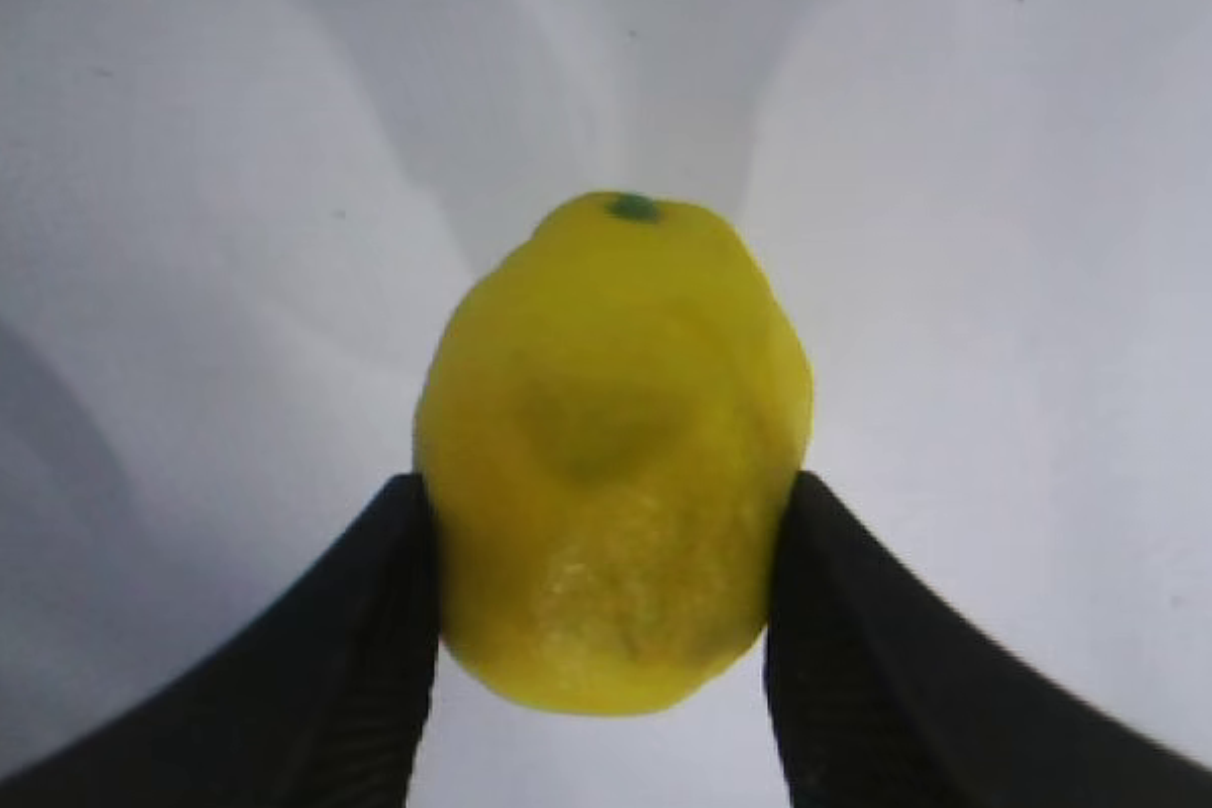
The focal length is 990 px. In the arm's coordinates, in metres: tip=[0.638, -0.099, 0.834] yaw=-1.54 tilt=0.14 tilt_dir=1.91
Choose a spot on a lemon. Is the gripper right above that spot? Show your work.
Lemon: pixel (609, 461)
Spot straight below the gripper: (599, 541)
Gap right in the picture: about 0.003 m
Gap up in the picture: about 0.019 m
Picture right, in the arm's axes = (cos(yaw), sin(yaw)) = (cos(-1.54), sin(-1.54)) = (0.031, -1.000)
Picture up, in the arm's axes = (-sin(yaw), cos(yaw)) = (1.000, 0.031)
Move = gap right * picture right + gap up * picture up = 0.003 * (0.031, -1.000) + 0.019 * (1.000, 0.031) = (0.019, -0.002) m
Goal = tip + move = (0.638, -0.099) + (0.019, -0.002) = (0.657, -0.101) m
Distance to move = sqrt(0.019^2 + (-0.002)^2) = 0.019 m
Lined up (within 0.02 m)? 0.019 < 0.02, so yes
